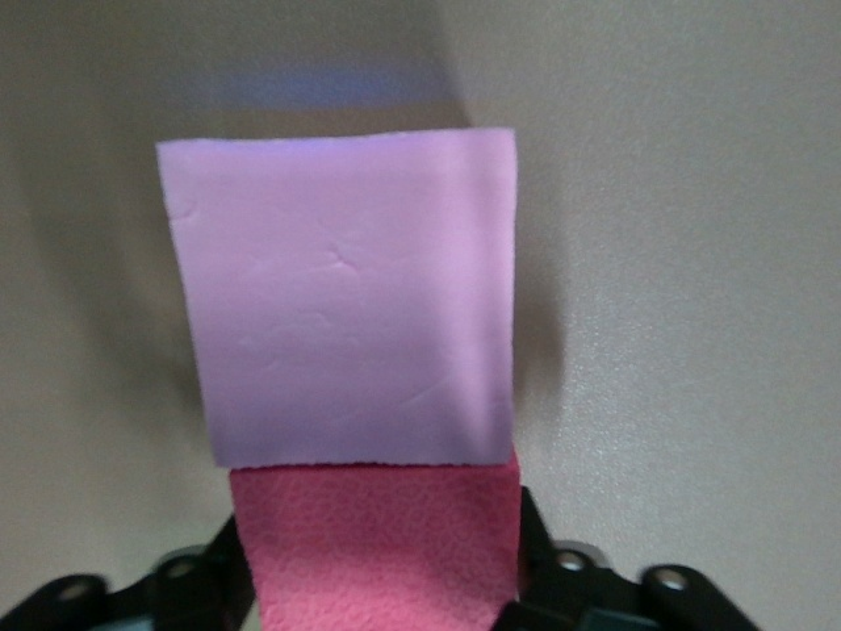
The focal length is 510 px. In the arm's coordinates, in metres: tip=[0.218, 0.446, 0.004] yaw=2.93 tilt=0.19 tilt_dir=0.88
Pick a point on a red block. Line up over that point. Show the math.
Red block: pixel (381, 552)
Spot straight below the gripper: (393, 487)
Gap right in the picture ≈ 0.007 m (measured parallel to the ground, though from here the point appears left of the landing spot)
Gap up in the picture ≈ 0.026 m (measured parallel to the ground, though from here the point appears below the landing spot)
Picture right, in the arm's axes = (cos(yaw), sin(yaw)) = (cos(2.93), sin(2.93)) = (-0.978, 0.210)
Picture up, in the arm's axes = (-sin(yaw), cos(yaw)) = (-0.210, -0.978)
Move = gap right × picture right + gap up × picture up = 0.007 × (-0.978, 0.210) + 0.026 × (-0.210, -0.978) = (-0.012, -0.024) m
New position = tip + move = (0.218, 0.446) + (-0.012, -0.024) = (0.206, 0.422) m
Distance to move = √((-0.012)² + (-0.024)²) = 0.027 m
Lined up to begin with (within 0.02 m)? 0.027 ≥ 0.02, so no
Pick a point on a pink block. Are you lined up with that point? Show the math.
Pink block: pixel (350, 296)
Spot straight below the gripper: (393, 487)
Gap right in the picture ≈ 0.003 m
Gap up in the picture ≈ 0.081 m
Picture right, in the arm's axes = (cos(yaw), sin(yaw)) = (cos(2.93), sin(2.93)) = (-0.978, 0.210)
Picture up, in the arm's axes = (-sin(yaw), cos(yaw)) = (-0.210, -0.978)
Move = gap right × picture right + gap up × picture up = 0.003 × (-0.978, 0.210) + 0.081 × (-0.210, -0.978) = (-0.020, -0.079) m
New position = tip + move = (0.218, 0.446) + (-0.020, -0.079) = (0.198, 0.367) m
Distance to move = √((-0.020)² + (-0.079)²) = 0.081 m
Lined up (within 0.02 m)? 0.081 ≥ 0.02, so no
